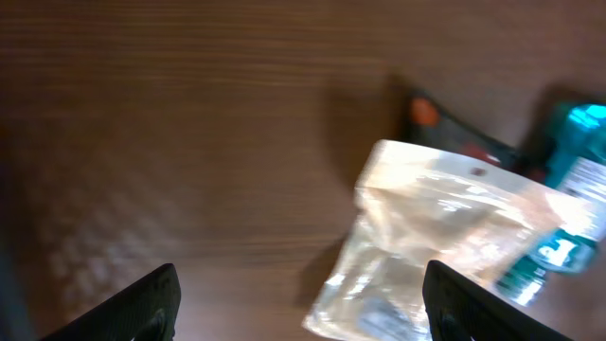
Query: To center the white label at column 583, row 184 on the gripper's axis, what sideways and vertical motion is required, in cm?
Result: right by 22 cm, down by 4 cm
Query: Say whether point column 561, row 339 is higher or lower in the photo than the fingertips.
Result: lower
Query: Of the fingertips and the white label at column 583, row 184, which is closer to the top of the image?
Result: the white label at column 583, row 184
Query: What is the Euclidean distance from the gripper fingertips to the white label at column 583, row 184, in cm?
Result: 26 cm
